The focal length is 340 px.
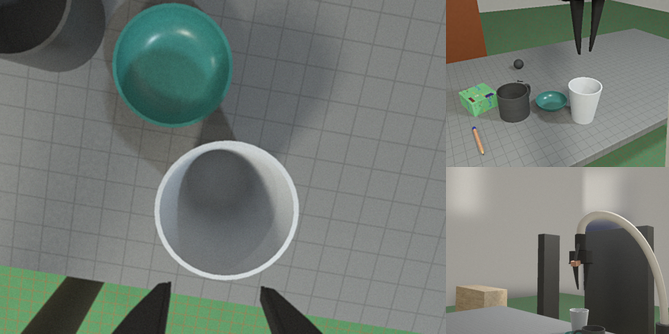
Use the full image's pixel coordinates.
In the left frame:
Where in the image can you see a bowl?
(172,65)

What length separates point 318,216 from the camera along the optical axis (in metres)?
0.34

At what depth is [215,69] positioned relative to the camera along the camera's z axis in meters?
0.30

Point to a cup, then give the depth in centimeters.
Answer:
(226, 210), 32.1 centimeters

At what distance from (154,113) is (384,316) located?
30.7 centimetres

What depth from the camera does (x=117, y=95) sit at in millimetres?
307

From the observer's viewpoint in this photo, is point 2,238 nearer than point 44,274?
Yes

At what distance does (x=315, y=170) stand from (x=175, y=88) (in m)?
0.15

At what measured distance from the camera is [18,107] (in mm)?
302

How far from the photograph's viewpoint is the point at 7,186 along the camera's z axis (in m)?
0.31

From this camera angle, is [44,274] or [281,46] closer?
[281,46]

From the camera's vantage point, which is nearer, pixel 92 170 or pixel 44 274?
pixel 92 170

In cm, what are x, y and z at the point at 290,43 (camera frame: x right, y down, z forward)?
(6.0, -11.1, 31.0)

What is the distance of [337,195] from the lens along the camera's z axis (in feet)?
1.10

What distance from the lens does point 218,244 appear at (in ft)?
0.86

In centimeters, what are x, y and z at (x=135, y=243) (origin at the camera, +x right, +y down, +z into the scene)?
(-8.6, 7.5, 33.0)

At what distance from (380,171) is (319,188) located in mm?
59

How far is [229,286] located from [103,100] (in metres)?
0.22

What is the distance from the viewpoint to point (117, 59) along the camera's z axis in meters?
0.28
